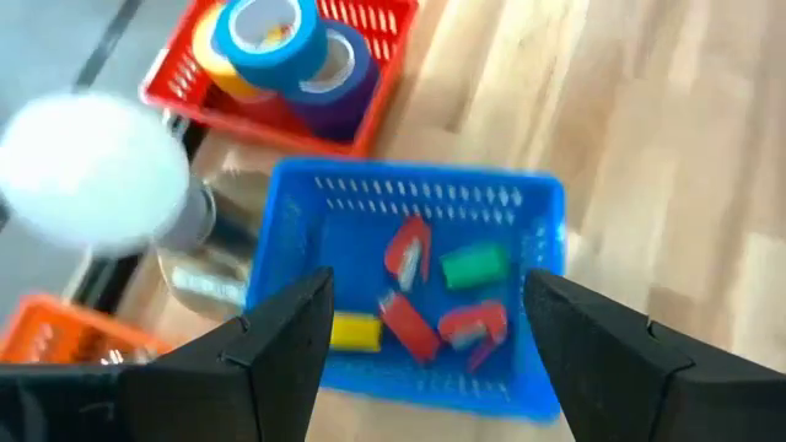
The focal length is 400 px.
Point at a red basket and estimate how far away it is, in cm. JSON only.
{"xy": [184, 91], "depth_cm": 26.7}
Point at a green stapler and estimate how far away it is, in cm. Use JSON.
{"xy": [474, 265], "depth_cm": 22.9}
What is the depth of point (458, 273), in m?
0.231
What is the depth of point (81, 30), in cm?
145.4
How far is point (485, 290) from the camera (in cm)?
23.7
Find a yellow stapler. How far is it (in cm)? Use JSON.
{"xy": [354, 330], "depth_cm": 22.3}
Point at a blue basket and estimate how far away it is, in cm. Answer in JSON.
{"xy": [423, 194], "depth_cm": 22.5}
